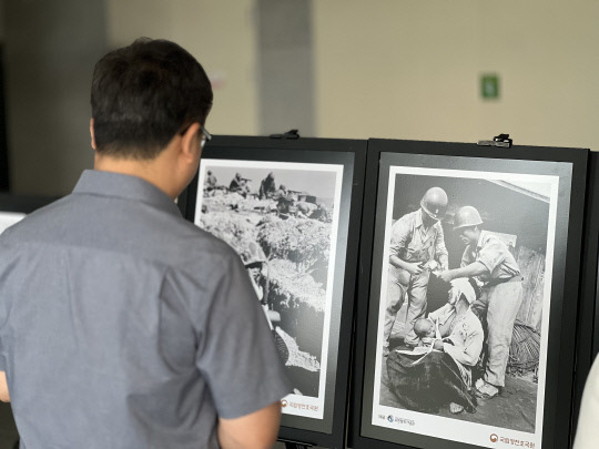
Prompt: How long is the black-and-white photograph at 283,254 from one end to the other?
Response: around 69.0 centimetres

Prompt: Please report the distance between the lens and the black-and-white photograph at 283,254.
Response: The camera is 302.4 centimetres from the black-and-white photograph at 283,254.

